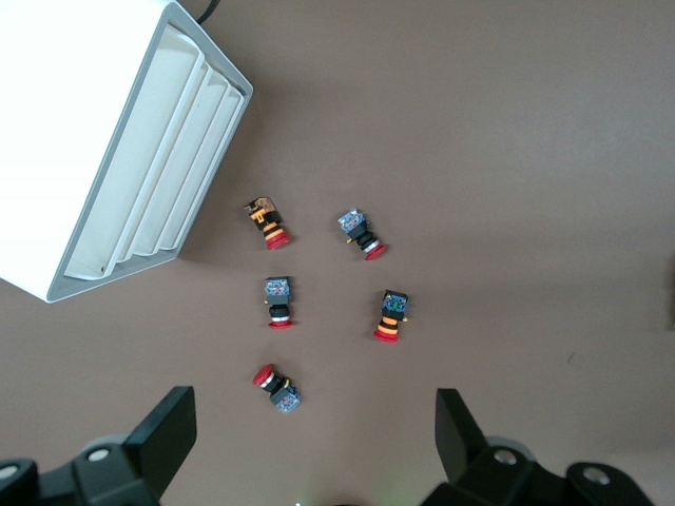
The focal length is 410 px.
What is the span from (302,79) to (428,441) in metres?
0.61

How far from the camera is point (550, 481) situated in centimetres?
10.1

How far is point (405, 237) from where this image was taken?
2.071 ft

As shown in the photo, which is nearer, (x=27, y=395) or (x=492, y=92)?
(x=492, y=92)

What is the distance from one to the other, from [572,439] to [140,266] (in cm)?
72.0

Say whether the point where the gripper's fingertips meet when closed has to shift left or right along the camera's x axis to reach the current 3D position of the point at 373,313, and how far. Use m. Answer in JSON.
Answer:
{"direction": "right", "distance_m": 0.063}

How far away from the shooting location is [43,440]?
0.69 metres

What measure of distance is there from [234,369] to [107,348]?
21.3 cm

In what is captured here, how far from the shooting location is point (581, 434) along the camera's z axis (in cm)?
67.4

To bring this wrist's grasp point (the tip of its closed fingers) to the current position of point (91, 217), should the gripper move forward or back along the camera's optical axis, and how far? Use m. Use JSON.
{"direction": "forward", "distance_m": 0.209}

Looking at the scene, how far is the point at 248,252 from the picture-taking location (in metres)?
0.64

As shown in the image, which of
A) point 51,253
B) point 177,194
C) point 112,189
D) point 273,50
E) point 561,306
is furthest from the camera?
point 561,306

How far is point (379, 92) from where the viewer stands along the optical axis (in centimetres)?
60.0

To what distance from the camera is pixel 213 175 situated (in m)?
0.62

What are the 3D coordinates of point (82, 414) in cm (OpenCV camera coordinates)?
(-43.6, 26.6, 68.5)

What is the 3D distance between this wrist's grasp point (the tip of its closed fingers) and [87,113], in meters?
0.32

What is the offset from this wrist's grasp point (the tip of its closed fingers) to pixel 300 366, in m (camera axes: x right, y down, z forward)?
(-0.056, 0.115, 0.501)

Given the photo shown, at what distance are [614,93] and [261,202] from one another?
0.54 meters

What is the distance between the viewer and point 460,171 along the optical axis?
2.018 ft

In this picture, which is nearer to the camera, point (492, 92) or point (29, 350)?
point (492, 92)

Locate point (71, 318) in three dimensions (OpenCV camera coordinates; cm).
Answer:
(-44.0, 10.0, 66.1)

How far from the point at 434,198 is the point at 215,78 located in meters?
0.34

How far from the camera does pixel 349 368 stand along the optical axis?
0.66 m

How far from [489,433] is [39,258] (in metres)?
0.67

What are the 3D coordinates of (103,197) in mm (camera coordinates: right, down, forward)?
(-220, -56, 377)

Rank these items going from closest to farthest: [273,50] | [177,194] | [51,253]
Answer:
[51,253] → [177,194] → [273,50]

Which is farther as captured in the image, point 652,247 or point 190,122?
point 652,247
